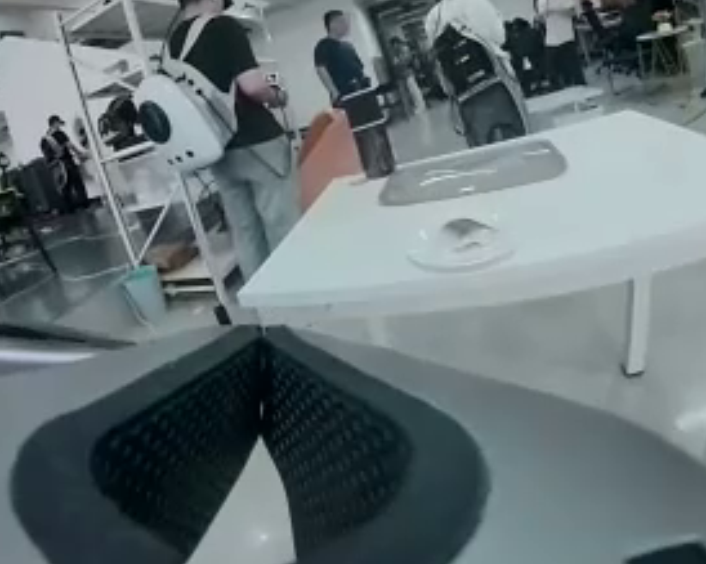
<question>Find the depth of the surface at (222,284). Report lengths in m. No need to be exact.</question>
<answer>2.17m</answer>
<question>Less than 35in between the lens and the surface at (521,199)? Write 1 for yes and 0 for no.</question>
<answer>1</answer>
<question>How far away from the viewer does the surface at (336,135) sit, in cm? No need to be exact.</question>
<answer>204cm</answer>
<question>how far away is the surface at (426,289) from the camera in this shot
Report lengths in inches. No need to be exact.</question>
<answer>20in</answer>
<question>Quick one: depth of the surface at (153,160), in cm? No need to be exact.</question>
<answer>199cm</answer>
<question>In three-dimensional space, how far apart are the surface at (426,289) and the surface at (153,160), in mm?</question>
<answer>2042mm</answer>
